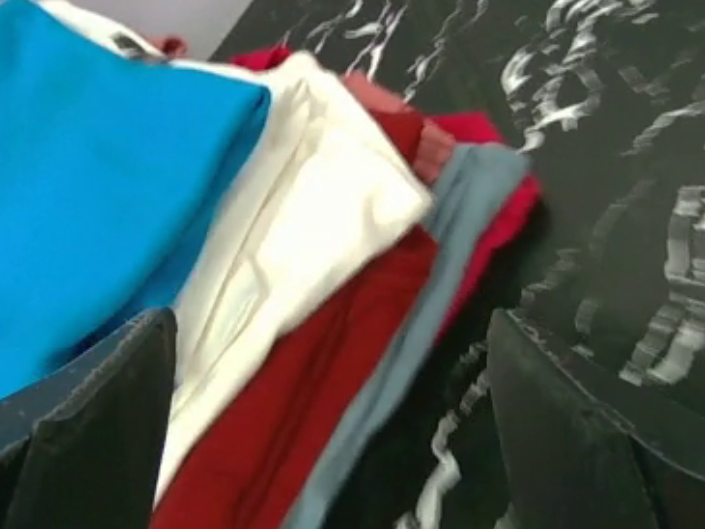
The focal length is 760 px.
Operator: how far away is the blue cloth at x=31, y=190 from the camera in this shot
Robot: About 28.4 centimeters.
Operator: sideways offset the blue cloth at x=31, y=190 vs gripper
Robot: 11.3 centimeters to the left.
